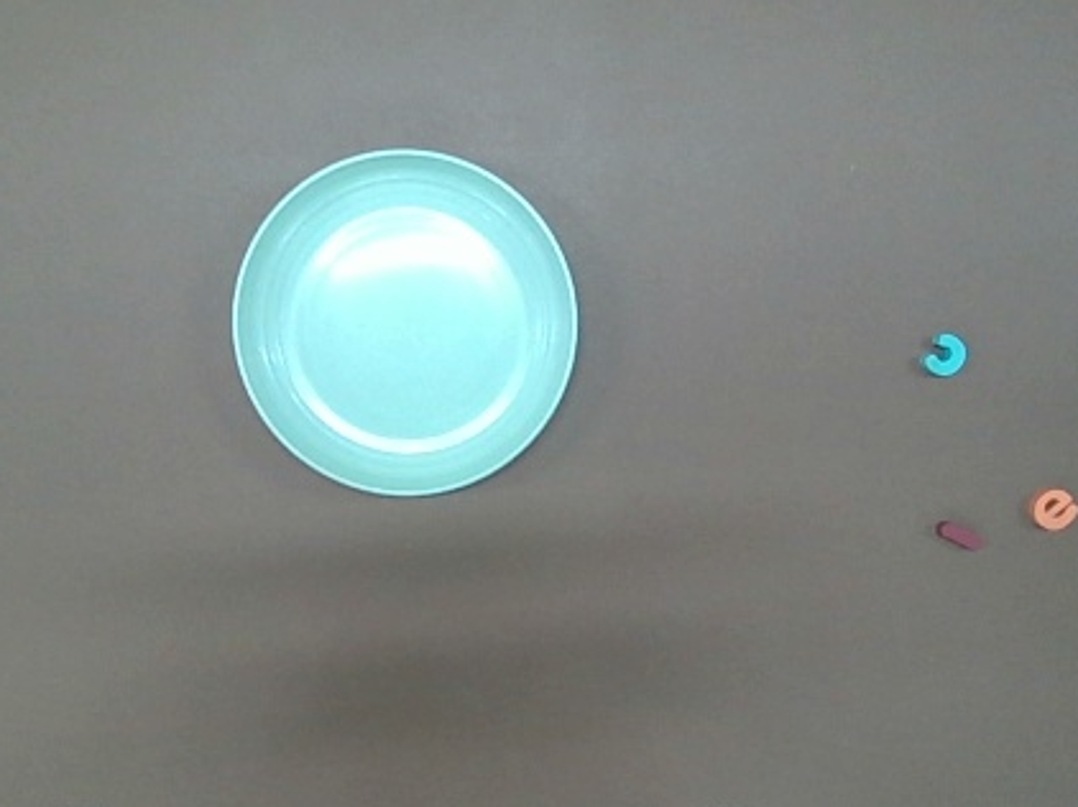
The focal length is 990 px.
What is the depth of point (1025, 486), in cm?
60.9
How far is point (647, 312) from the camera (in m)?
0.594
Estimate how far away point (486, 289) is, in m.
0.584
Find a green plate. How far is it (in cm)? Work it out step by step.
Pixel: (409, 323)
Endpoints: (233, 324), (578, 324)
Span in the image = 578 - 233 = 345 px
Physical span ≈ 19.8 cm
Depth = focal length × physical span / span in the image = 990 × 19.8 / 345 = 56.8 cm
